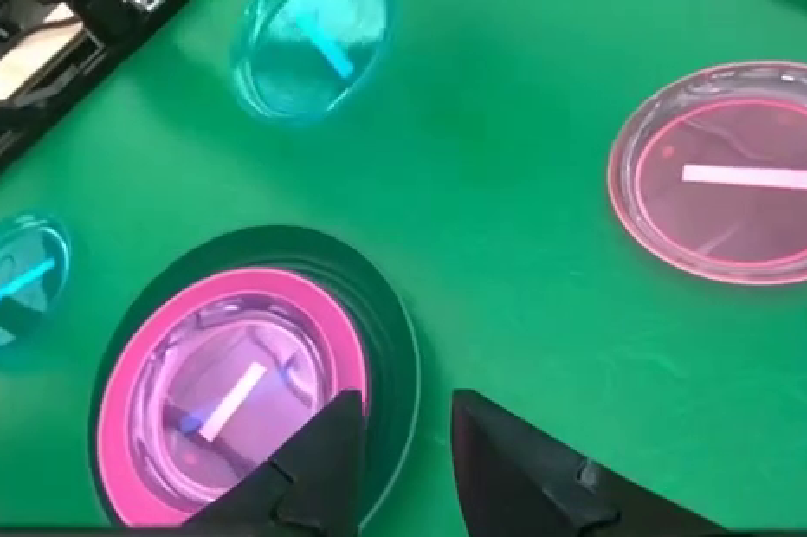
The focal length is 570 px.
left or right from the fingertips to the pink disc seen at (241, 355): left
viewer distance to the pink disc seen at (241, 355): 38.6 centimetres
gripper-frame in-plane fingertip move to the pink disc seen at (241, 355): 8.5 centimetres left, 10.6 centimetres down
